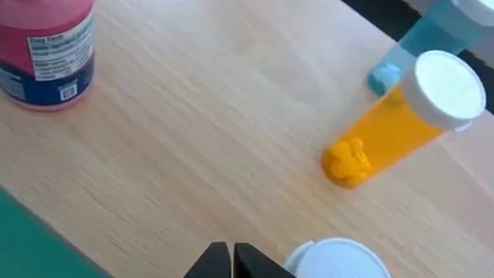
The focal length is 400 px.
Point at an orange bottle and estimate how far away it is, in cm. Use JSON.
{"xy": [435, 103], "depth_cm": 12.0}
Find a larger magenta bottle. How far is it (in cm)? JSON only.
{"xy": [32, 15], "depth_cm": 11.1}
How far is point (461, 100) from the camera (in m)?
0.122
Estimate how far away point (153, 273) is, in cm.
13.9
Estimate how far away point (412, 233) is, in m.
0.173
